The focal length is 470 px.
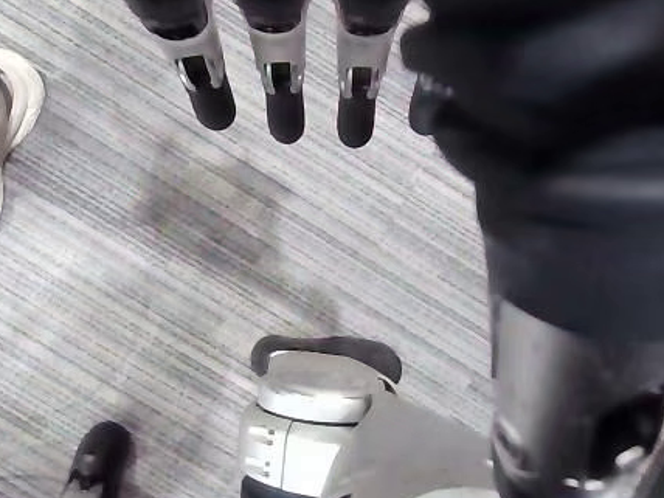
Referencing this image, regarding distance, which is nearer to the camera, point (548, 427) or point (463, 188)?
point (548, 427)

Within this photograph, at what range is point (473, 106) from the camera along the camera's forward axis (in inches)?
2.48

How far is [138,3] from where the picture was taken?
105 mm

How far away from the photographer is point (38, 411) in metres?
0.559

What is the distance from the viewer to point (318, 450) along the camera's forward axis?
0.268 meters

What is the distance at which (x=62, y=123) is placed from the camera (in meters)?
0.576

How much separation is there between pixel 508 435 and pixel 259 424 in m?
0.215

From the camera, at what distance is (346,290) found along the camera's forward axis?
22.84 inches

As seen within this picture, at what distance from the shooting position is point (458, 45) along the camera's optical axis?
59mm

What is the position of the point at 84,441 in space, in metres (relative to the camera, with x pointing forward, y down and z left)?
(0.540, 0.217, 0.279)

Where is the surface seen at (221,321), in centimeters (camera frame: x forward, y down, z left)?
(57.2, 8.8, 13.4)

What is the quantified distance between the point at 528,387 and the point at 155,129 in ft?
1.911

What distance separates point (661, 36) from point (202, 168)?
22.53 inches

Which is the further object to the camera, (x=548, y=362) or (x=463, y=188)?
(x=463, y=188)

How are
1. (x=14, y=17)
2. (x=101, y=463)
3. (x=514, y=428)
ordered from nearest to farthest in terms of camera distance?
(x=514, y=428) < (x=101, y=463) < (x=14, y=17)

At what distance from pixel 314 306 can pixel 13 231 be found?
0.368m

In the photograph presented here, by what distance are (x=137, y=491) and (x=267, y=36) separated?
58.4cm

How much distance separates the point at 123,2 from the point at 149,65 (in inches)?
3.43

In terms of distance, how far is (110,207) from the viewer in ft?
1.880

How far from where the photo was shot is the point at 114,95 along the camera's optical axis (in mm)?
581

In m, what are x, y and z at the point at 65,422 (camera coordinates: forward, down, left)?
(0.559, 0.203, 0.311)

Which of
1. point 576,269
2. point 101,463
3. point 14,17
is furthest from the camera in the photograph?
point 14,17

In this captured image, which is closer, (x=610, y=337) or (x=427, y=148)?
(x=610, y=337)
